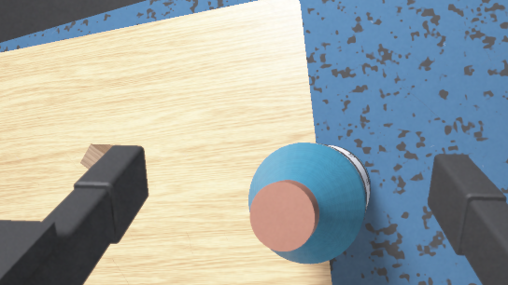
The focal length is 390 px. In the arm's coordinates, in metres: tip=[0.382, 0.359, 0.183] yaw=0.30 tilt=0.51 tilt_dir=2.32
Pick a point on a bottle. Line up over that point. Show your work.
Bottle: at (297, 208)
Spot straight below the gripper: (331, 164)
Error right in the image ≈ -0.010 m
Error up in the image ≈ -0.018 m
Image right, in the arm's axes = (cos(yaw), sin(yaw)) = (cos(0.30), sin(0.30)) = (0.955, 0.296)
Image up, in the arm's axes = (-sin(yaw), cos(yaw)) = (-0.296, 0.955)
Move = error right * image right + error up * image up = -0.010 * (0.955, 0.296) + (-0.018) * (-0.296, 0.955) = (-0.004, -0.020) m
Goal = tip + move = (0.382, 0.359) + (-0.004, -0.020) = (0.378, 0.339) m
Distance to move = sqrt((-0.004)^2 + (-0.020)^2) = 0.02040 m
Lined up before moving (within 0.02 m)? 0.02040 >= 0.02, so no
